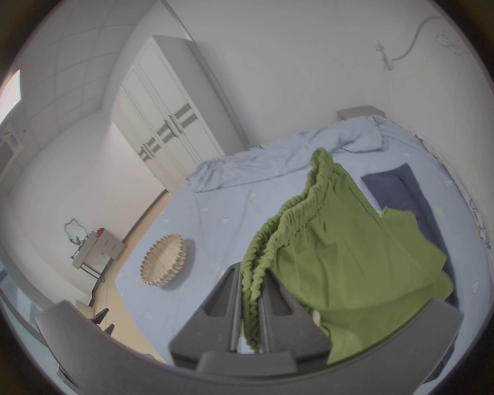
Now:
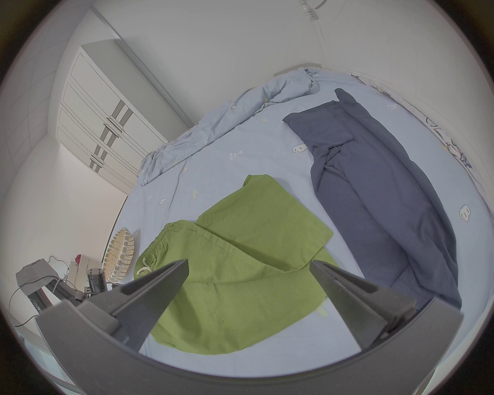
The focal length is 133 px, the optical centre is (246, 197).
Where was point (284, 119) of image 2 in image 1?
[363, 178]
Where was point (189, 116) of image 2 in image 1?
[246, 132]
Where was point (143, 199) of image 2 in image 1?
[197, 208]
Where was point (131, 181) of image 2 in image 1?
[176, 179]
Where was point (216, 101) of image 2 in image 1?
[276, 125]
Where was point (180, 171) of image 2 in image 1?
[246, 195]
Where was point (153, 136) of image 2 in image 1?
[212, 145]
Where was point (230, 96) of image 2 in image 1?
[290, 123]
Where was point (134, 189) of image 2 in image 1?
[183, 191]
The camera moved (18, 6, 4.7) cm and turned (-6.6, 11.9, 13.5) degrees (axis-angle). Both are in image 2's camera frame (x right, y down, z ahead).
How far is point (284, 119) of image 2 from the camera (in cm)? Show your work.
Same point in image 1: (363, 178)
Lens distortion: too large to triangulate
Estimated depth ~ 42.2 cm
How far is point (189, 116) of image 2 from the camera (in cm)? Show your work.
Same point in image 1: (246, 132)
Lens distortion: too large to triangulate
Estimated depth ~ 143.0 cm
